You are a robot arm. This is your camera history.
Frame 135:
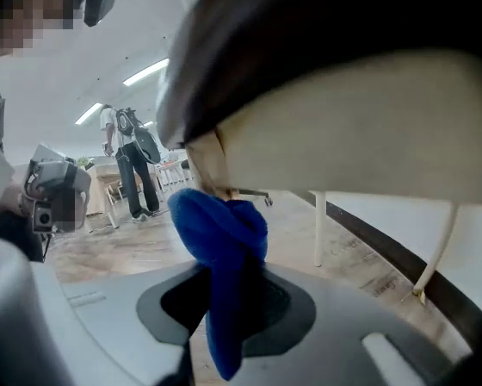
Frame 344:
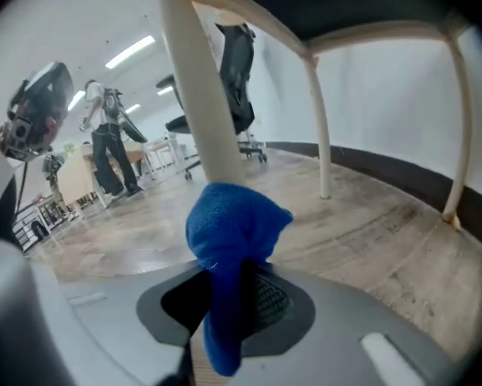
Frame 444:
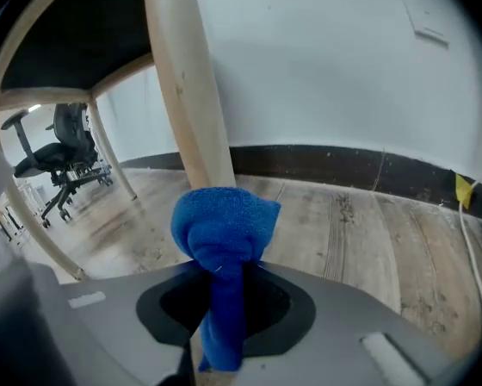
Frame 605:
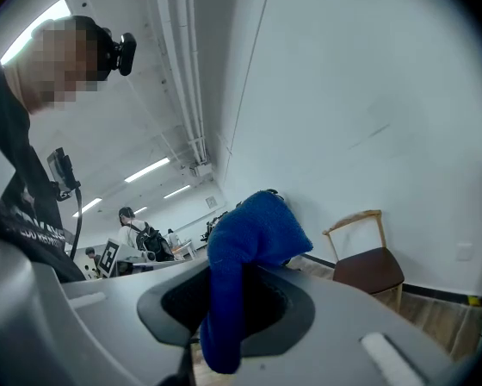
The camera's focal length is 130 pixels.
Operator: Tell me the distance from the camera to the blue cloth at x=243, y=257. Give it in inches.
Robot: 3.4
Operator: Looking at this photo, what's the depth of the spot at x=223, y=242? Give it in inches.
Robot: 3.3
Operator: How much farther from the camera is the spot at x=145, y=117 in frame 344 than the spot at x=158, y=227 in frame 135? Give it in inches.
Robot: 118.5
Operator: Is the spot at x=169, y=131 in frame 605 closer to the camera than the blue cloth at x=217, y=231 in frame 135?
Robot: no
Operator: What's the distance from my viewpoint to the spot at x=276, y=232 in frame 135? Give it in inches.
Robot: 25.2
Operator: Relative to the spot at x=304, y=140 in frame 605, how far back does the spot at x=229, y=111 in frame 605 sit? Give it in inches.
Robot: 35.7
